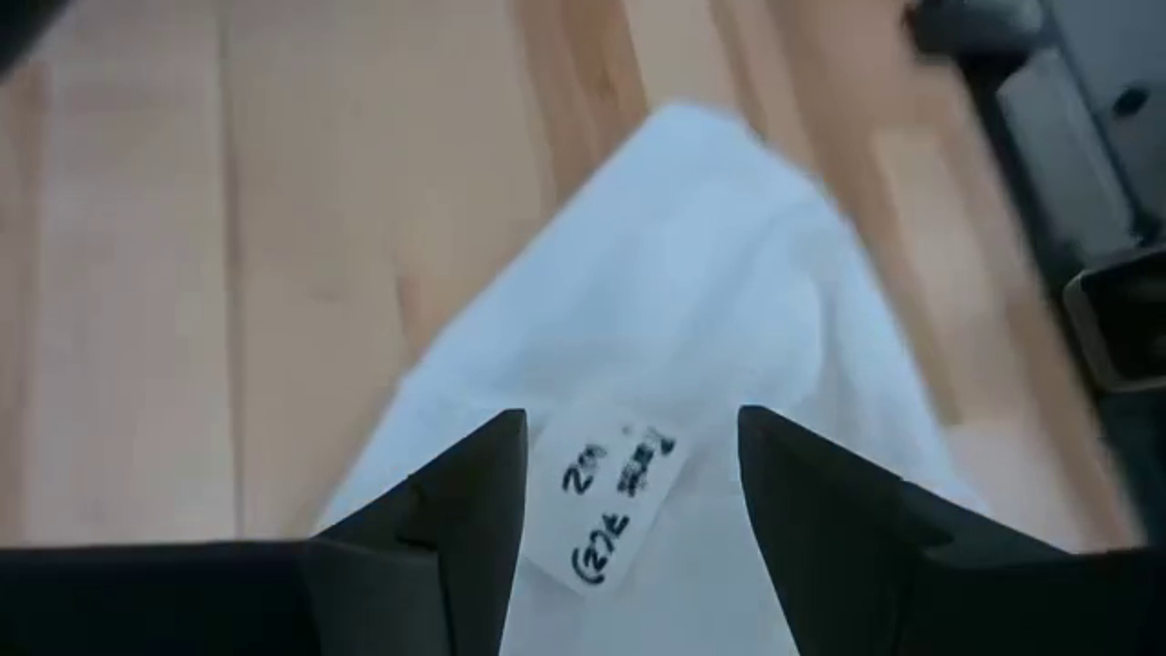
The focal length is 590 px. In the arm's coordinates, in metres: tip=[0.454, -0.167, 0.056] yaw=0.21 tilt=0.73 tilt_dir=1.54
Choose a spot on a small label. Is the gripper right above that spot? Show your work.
Small label: at (616, 496)
Where the gripper would land: (587, 471)
Error right in the image ≈ 0.007 m
Error up in the image ≈ -0.006 m
Image right, in the arm's axes = (cos(yaw), sin(yaw)) = (cos(0.21), sin(0.21)) = (0.978, 0.208)
Image up, in the arm's axes = (-sin(yaw), cos(yaw)) = (-0.208, 0.978)
Move = error right · image right + error up · image up = 0.007 · (0.978, 0.208) + (-0.006) · (-0.208, 0.978) = (0.008, -0.004) m
Goal = tip + move = (0.454, -0.167) + (0.008, -0.004) = (0.462, -0.171) m
Distance to move = √(0.008² + (-0.004)²) = 0.009 m
Lined up (within 0.02 m)? 0.009 < 0.02, so yes
